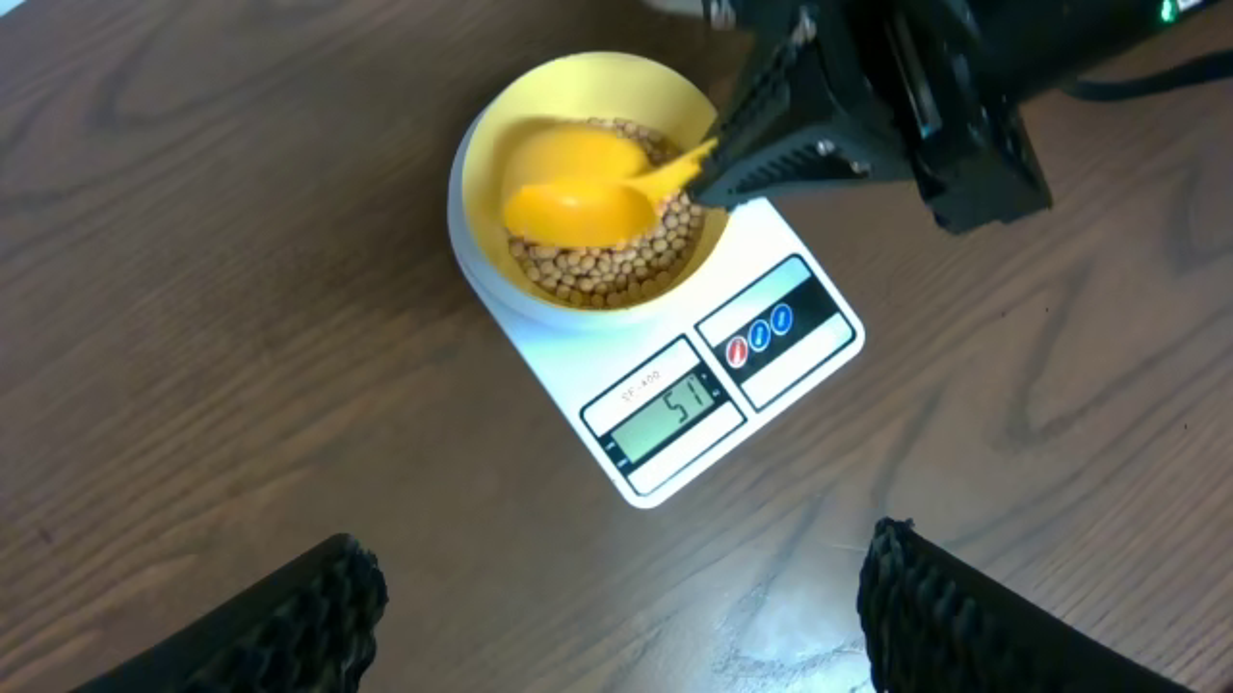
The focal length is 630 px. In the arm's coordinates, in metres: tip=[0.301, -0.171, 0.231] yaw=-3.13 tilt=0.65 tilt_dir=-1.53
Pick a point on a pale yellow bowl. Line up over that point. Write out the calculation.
Pale yellow bowl: at (592, 85)
Where the gripper would land: (627, 502)
Offset right in the image ≈ -0.018 m
Offset up in the image ≈ 0.193 m
Image right, in the arm's axes = (cos(yaw), sin(yaw)) = (cos(-3.13), sin(-3.13)) = (-1.000, -0.012)
Image up, in the arm's axes = (-sin(yaw), cos(yaw)) = (0.012, -1.000)
Move = offset right × image right + offset up × image up = -0.018 × (-1.000, -0.012) + 0.193 × (0.012, -1.000) = (0.020, -0.193) m
Goal = tip + move = (0.301, -0.171) + (0.020, -0.193) = (0.321, -0.364) m
Distance to move = √(0.020² + (-0.193)²) = 0.194 m
Lined up already (within 0.02 m)? 0.194 ≥ 0.02, so no
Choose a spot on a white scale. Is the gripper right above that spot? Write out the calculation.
White scale: at (665, 385)
Where the gripper would land: (627, 502)
Offset right in the image ≈ 0.019 m
Offset up in the image ≈ 0.058 m
Image right, in the arm's axes = (cos(yaw), sin(yaw)) = (cos(-3.13), sin(-3.13)) = (-1.000, -0.012)
Image up, in the arm's axes = (-sin(yaw), cos(yaw)) = (0.012, -1.000)
Move = offset right × image right + offset up × image up = 0.019 × (-1.000, -0.012) + 0.058 × (0.012, -1.000) = (-0.018, -0.058) m
Goal = tip + move = (0.301, -0.171) + (-0.018, -0.058) = (0.283, -0.229) m
Distance to move = √((-0.018)² + (-0.058)²) = 0.061 m
Lined up (within 0.02 m)? 0.061 ≥ 0.02, so no
